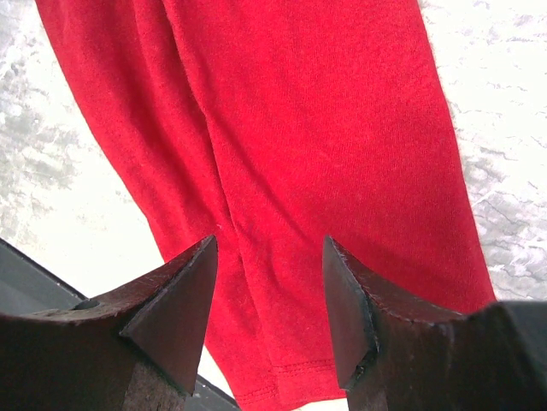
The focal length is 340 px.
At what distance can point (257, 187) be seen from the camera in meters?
0.203

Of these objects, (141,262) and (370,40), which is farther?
(141,262)

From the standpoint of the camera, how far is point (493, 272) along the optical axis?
0.627ft

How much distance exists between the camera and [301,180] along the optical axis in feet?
0.653

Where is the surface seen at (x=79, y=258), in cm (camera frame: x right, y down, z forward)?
(-16.4, 4.5, 27.3)

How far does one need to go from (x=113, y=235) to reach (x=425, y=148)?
0.750 ft

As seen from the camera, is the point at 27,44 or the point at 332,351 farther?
the point at 27,44

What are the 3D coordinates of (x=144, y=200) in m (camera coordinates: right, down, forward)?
(-0.090, -0.002, 0.222)

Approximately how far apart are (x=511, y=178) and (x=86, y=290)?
0.316 metres

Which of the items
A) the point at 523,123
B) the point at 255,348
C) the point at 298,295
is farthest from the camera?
the point at 255,348

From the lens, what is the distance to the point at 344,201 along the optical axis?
0.646 ft

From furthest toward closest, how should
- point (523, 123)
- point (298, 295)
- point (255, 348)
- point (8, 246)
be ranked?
point (8, 246), point (255, 348), point (298, 295), point (523, 123)

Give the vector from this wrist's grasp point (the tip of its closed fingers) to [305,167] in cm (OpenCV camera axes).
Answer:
(2.0, -4.0, 4.8)

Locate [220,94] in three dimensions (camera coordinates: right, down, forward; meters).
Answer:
(-0.034, -0.063, 0.194)

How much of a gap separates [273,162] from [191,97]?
0.203 ft

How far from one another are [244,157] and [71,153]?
0.481ft

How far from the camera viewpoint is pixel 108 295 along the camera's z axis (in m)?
0.084

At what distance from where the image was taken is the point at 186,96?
0.648 feet

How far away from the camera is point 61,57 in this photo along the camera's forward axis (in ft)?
0.701

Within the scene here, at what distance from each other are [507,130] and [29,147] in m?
0.329

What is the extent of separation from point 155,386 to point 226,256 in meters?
0.140

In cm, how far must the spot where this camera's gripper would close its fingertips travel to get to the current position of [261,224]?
6.0

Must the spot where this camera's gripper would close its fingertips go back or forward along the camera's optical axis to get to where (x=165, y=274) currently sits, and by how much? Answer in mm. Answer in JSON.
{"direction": "back", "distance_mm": 51}

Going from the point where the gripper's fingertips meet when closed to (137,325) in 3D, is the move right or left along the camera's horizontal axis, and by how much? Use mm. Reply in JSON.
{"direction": "left", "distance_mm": 24}

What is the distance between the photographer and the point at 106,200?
25.3 centimetres

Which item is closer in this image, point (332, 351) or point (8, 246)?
point (332, 351)

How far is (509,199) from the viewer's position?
0.593 ft
